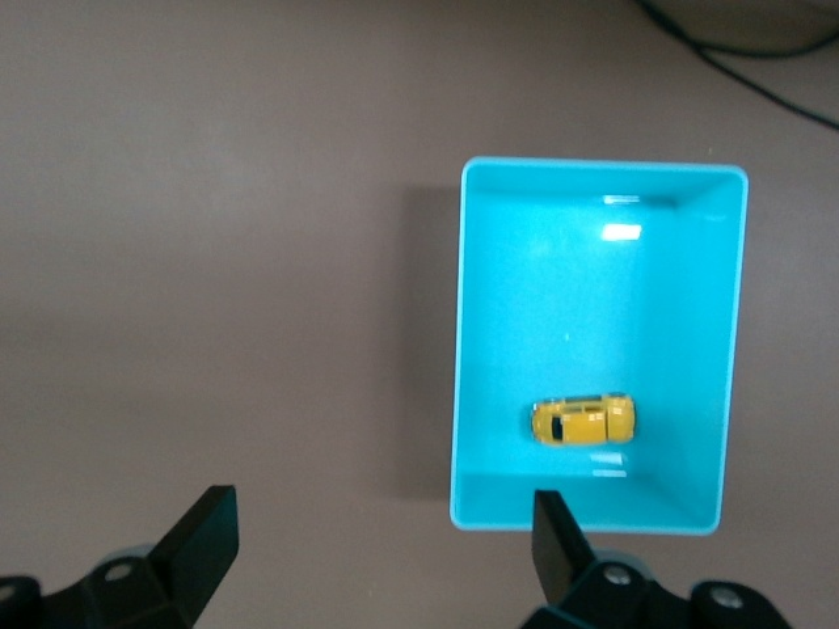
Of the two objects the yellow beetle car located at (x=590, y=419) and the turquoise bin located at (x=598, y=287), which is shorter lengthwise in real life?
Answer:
yellow beetle car
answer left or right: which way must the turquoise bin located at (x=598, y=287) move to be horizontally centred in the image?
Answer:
left
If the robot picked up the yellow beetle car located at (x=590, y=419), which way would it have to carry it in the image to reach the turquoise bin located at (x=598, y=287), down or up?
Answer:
up
